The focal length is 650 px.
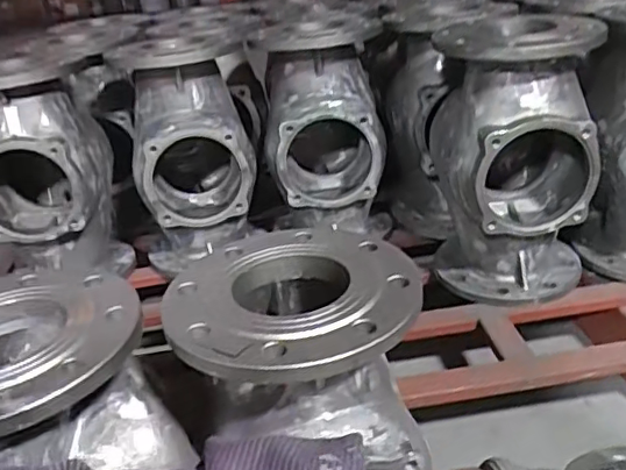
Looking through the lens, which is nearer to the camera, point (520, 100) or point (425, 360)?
point (520, 100)

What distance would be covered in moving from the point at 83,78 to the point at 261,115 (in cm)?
33.6

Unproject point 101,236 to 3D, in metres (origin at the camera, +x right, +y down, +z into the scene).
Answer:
(-0.367, 0.003, 1.121)

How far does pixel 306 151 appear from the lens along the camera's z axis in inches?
47.20

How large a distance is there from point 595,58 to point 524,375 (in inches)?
19.50

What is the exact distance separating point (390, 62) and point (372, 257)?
0.830 m

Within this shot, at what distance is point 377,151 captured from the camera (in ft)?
3.335

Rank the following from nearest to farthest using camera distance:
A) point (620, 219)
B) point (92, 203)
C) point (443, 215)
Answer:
1. point (620, 219)
2. point (92, 203)
3. point (443, 215)

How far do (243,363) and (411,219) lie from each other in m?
0.805

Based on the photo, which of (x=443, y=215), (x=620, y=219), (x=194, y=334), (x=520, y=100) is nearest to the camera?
(x=194, y=334)

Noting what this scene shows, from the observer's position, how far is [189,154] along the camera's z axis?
115.3cm

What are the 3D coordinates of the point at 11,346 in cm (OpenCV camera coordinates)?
(-27.3, 10.0, 58.3)

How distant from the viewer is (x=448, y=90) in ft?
3.126

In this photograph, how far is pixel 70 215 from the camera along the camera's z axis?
102.1cm

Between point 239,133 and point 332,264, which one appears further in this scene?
point 239,133

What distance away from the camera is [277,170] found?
1.039 metres

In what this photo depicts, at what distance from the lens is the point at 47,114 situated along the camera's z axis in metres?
0.986

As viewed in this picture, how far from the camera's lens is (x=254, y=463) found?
0.737 ft

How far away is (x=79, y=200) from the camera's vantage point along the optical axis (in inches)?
40.21

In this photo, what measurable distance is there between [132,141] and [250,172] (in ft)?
0.913

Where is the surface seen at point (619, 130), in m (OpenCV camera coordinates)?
(0.413, -0.140, 0.869)

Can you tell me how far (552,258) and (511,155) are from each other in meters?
0.173

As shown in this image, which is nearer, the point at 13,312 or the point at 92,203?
the point at 13,312
